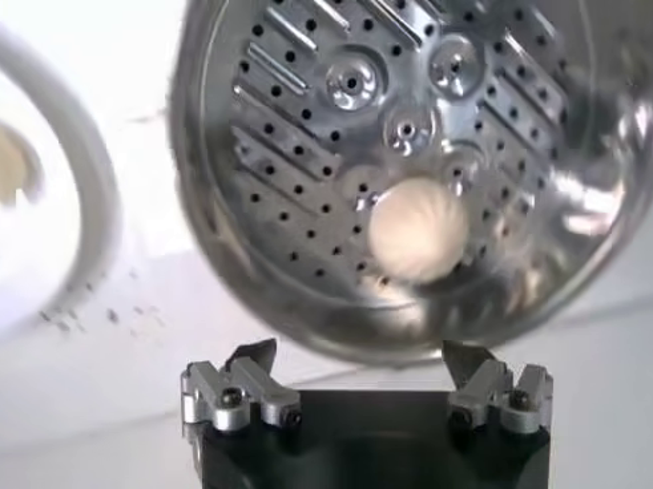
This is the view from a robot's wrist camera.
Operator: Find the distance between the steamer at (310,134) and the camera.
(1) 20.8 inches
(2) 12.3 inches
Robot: (2) 12.3 inches
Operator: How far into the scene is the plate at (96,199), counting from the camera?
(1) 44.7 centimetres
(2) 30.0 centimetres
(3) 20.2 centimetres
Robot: (1) 44.7 centimetres
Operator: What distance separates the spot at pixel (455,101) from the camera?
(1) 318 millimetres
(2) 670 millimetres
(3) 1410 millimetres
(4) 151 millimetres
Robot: (1) 318 millimetres
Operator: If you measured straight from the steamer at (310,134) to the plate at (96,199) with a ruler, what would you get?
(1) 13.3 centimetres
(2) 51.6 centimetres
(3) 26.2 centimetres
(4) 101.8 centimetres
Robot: (3) 26.2 centimetres
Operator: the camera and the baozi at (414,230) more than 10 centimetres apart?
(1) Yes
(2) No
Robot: (1) Yes
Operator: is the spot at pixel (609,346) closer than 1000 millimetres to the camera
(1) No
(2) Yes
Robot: (2) Yes
